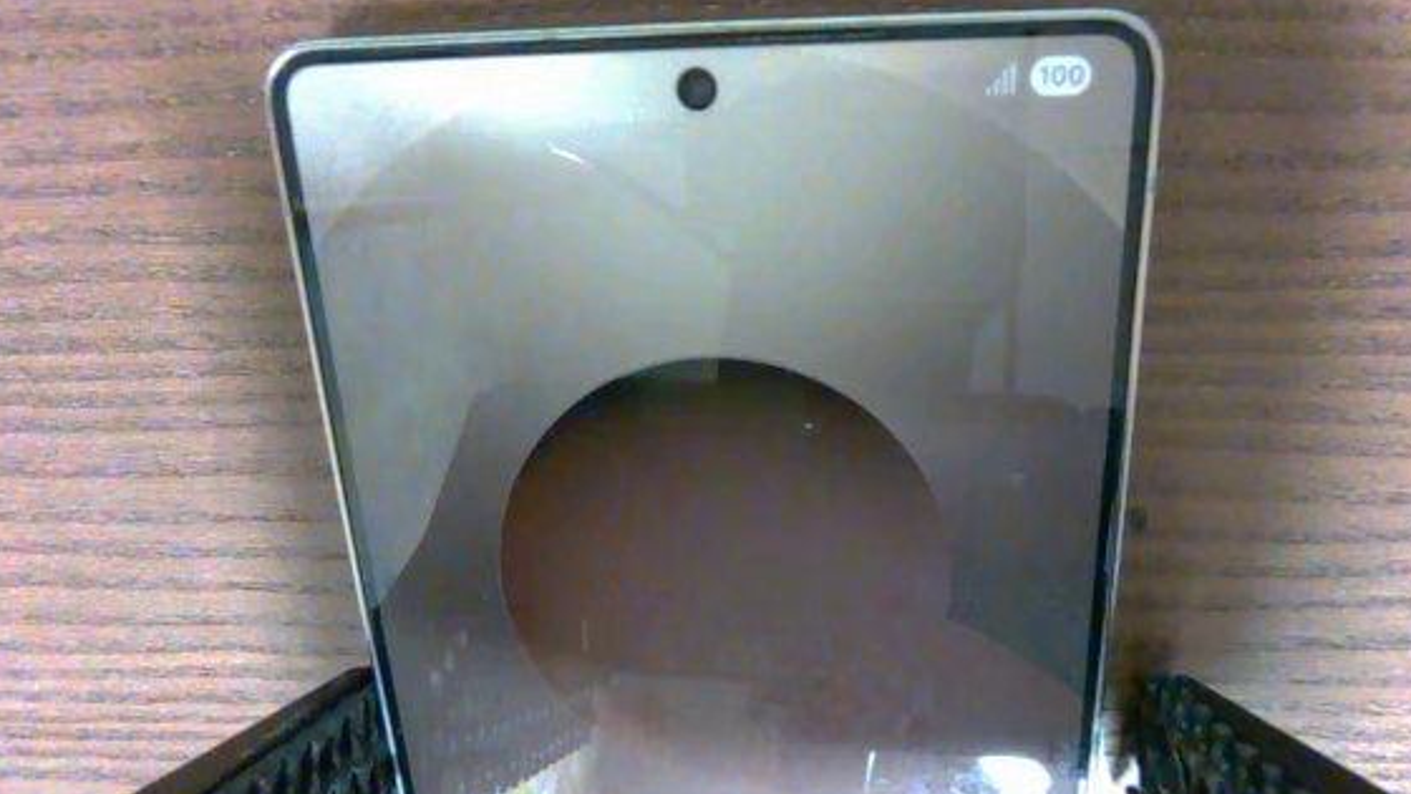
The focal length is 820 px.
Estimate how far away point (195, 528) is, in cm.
9.4
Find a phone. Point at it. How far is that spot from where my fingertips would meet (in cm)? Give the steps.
Where the fingertips would meet: at (779, 720), depth ≈ 9.5 cm
Phone: at (721, 263), depth ≈ 7.4 cm
Forward = object depth - fingertip depth = 7.4 - 9.5 = -2.1 cm
Right of the fingertips ≈ -0.5 cm
Down from the fingertips ≈ -4.9 cm
Distance = sqrt(forward^2 + right^2 + down^2) = sqrt((-2.1)^2 + (-0.5)^2 + (-4.9)^2) = 5.4 cm
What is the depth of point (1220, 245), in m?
0.081
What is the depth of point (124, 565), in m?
0.096
